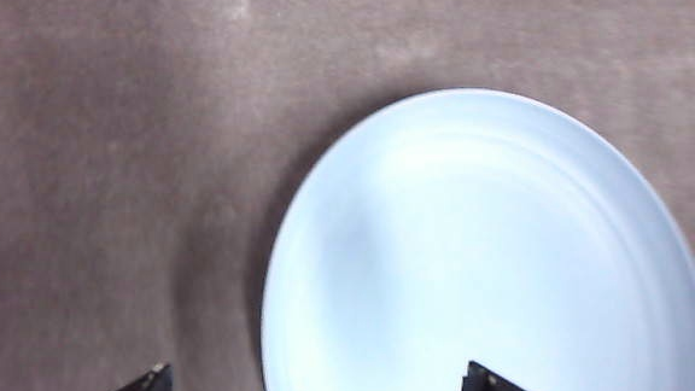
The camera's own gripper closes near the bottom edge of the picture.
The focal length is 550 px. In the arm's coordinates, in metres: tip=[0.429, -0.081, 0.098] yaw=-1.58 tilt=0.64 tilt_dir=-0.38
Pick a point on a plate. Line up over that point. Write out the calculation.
Plate: at (471, 227)
Where the gripper would land: (268, 388)
Gap right in the picture ≈ 0.091 m
Gap up in the picture ≈ 0.071 m
Picture right, in the arm's axes = (cos(yaw), sin(yaw)) = (cos(-1.58), sin(-1.58)) = (-0.009, -1.000)
Picture up, in the arm's axes = (-sin(yaw), cos(yaw)) = (1.000, -0.009)
Move = gap right × picture right + gap up × picture up = 0.091 × (-0.009, -1.000) + 0.071 × (1.000, -0.009) = (0.070, -0.092) m
Target = tip + move = (0.429, -0.081) + (0.070, -0.092) = (0.499, -0.173) m
Length of the move = √(0.070² + (-0.092)²) = 0.116 m
Lined up before the move (within 0.02 m)? 0.116 ≥ 0.02, so no
